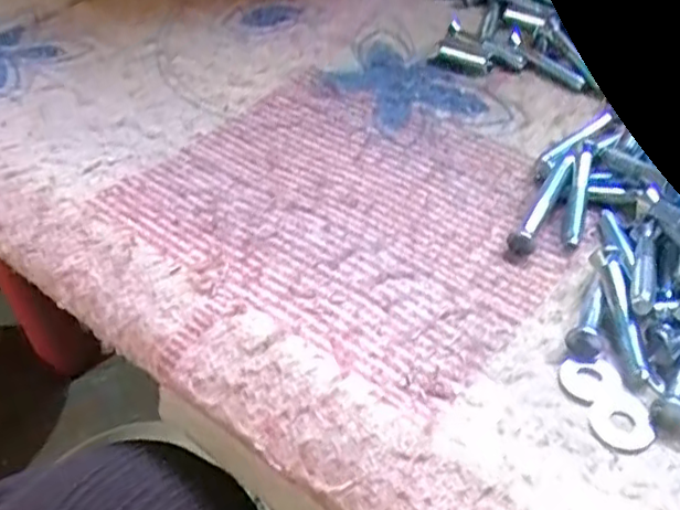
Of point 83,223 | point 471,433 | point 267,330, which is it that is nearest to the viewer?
point 471,433

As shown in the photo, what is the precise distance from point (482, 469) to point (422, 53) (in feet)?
0.869

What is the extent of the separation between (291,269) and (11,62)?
0.217 meters

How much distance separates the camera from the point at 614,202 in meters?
0.329

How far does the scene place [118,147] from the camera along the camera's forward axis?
36.3 cm

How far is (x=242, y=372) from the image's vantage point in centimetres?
26.8

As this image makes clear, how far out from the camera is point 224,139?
1.210ft

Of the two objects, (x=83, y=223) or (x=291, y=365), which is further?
(x=83, y=223)

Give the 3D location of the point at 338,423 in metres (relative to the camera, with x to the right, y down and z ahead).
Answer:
(-0.001, 0.059, 0.249)

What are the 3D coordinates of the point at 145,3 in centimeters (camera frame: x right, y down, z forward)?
(-12.0, -15.5, 43.7)

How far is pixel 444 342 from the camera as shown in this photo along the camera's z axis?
278mm

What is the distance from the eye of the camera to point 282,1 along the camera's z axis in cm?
45.8

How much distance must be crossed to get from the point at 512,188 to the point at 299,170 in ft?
0.342

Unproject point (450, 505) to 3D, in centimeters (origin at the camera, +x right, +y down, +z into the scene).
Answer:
(3.6, 8.2, 23.2)

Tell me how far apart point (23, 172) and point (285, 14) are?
0.193 meters

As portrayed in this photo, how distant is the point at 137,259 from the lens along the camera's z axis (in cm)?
30.4

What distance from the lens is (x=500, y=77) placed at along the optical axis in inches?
15.68

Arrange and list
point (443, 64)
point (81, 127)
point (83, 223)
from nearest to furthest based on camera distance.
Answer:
1. point (83, 223)
2. point (81, 127)
3. point (443, 64)

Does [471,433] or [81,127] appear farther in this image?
[81,127]

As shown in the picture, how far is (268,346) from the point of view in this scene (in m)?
0.270

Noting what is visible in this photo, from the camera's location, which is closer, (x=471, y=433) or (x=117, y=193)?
(x=471, y=433)

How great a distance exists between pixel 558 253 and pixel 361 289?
90 mm

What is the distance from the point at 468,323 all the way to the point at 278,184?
119 mm
